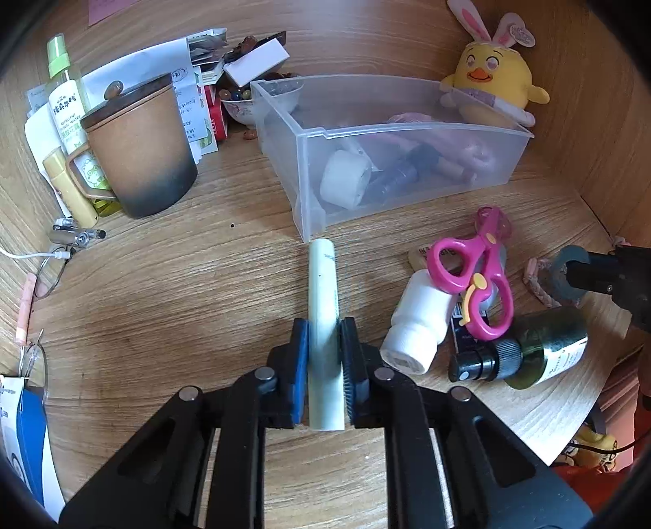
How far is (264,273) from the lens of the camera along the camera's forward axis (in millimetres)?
154

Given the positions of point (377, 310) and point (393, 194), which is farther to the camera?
point (393, 194)

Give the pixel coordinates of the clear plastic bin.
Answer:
(411, 138)

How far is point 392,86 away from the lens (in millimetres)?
244

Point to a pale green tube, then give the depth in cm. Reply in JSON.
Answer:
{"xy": [322, 293], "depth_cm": 13.0}

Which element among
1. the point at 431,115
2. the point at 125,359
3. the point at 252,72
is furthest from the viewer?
the point at 431,115

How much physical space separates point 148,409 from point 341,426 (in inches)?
4.24

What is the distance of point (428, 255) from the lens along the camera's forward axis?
0.381 feet

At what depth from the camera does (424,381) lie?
11.3 centimetres

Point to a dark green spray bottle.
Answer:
(533,350)

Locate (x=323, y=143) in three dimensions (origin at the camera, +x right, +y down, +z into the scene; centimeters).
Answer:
(-0.1, -5.9, 11.5)

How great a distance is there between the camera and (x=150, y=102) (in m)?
0.12

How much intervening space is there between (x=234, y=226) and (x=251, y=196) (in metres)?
0.04

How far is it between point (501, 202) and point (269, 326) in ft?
0.82

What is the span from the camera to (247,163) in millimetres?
235

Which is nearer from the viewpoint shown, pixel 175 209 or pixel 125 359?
pixel 125 359

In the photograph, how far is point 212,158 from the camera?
247 mm

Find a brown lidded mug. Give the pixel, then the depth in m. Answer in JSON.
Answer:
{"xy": [138, 147], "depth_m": 0.137}

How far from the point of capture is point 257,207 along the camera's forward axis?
19.3 cm

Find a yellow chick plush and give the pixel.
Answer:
(492,77)

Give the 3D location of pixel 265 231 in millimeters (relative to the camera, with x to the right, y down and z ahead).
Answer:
(-43, -22, 176)

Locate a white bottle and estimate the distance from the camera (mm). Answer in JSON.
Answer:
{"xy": [419, 326], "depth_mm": 104}

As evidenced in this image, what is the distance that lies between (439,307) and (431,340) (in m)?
0.02
